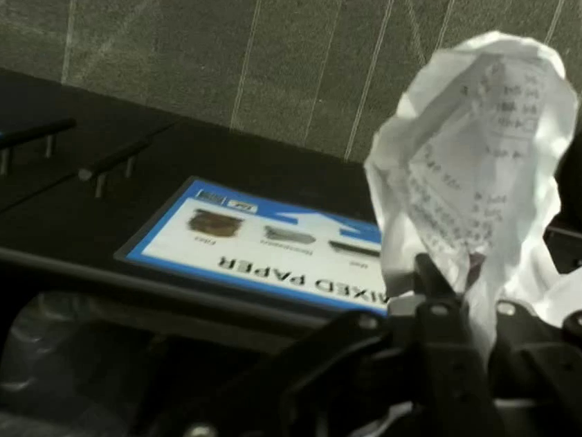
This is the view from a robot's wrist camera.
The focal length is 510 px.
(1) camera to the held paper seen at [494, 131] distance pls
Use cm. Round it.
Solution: 14 cm or so.
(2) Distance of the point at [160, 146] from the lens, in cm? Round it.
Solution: 68 cm.
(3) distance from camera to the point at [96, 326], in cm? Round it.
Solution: 39 cm from the camera.
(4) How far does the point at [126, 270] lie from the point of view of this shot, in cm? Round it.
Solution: Approximately 36 cm.
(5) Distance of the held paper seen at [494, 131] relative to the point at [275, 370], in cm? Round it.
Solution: Close to 9 cm.
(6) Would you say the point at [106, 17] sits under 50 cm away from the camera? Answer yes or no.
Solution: no
